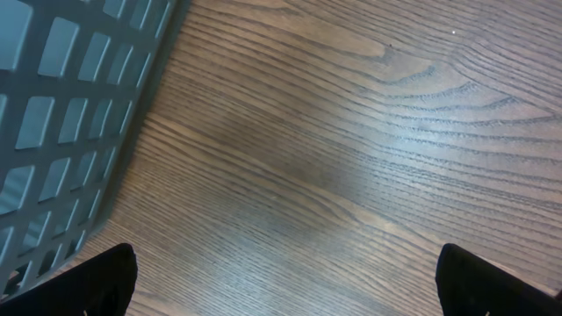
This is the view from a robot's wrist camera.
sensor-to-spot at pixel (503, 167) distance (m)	0.220
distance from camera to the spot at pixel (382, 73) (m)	0.223
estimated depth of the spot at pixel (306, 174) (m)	0.241
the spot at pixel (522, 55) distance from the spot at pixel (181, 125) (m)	0.274
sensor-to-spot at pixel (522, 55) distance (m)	0.209
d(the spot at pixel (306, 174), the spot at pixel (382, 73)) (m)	0.101
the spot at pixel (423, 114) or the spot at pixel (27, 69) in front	spot at pixel (27, 69)
